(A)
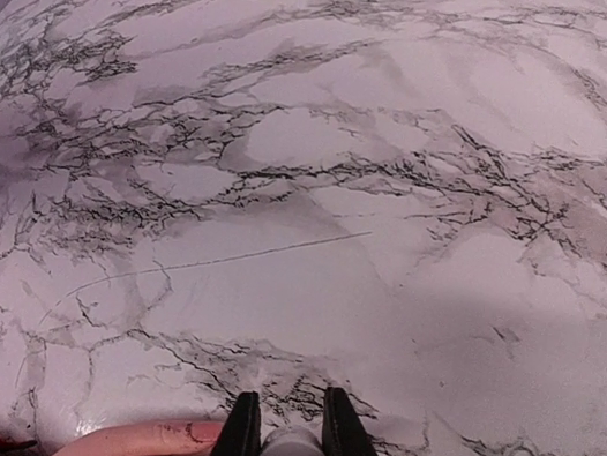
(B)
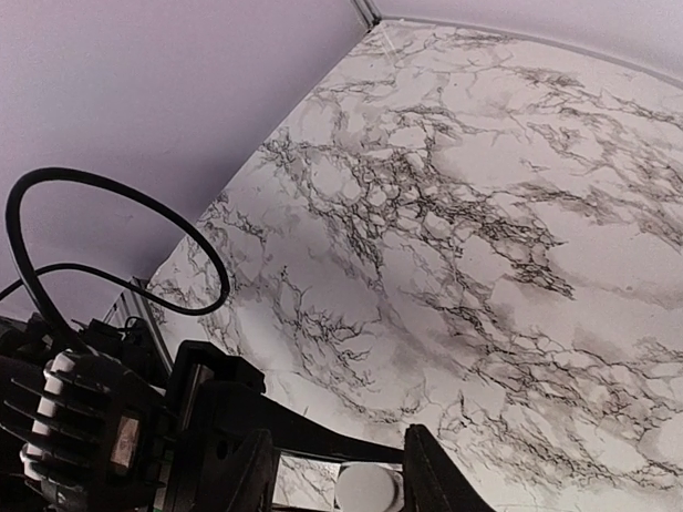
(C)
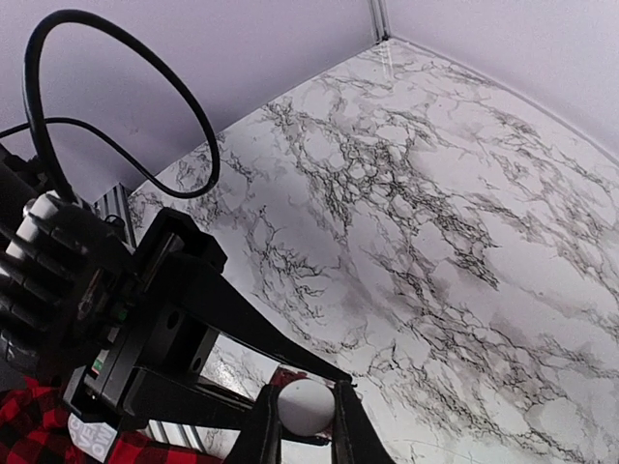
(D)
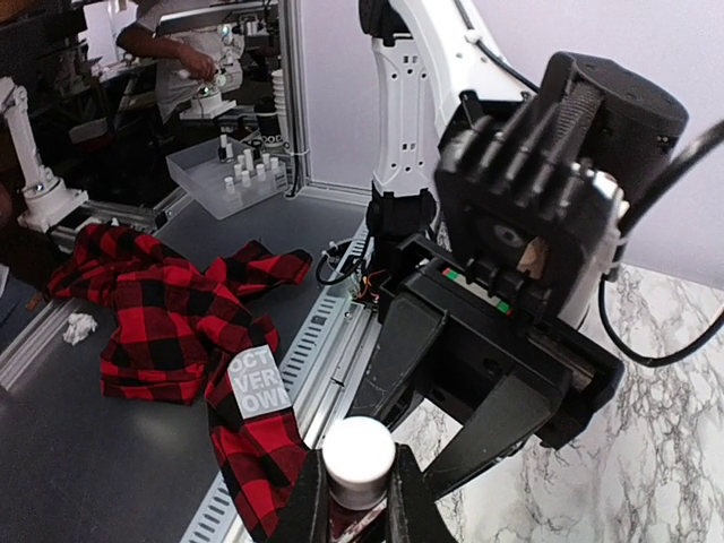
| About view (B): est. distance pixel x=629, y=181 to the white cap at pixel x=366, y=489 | 39 centimeters |
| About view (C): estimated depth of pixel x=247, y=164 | 56 centimeters |
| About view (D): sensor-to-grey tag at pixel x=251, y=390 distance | 36 centimeters |
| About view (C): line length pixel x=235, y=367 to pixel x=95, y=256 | 35 centimeters |
